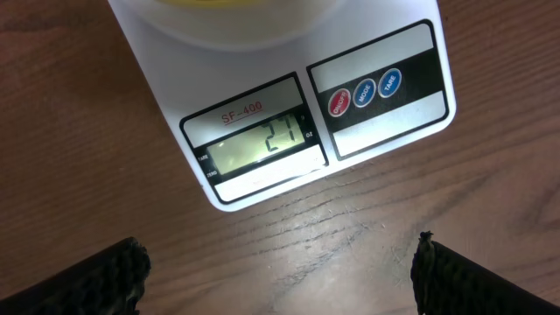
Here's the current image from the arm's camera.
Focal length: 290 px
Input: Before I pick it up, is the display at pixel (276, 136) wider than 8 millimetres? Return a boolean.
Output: true
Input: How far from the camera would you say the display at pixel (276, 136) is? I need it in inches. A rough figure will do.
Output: about 6 inches
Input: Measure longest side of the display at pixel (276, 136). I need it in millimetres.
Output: about 51 millimetres
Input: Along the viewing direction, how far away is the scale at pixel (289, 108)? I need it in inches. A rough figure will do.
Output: about 6 inches
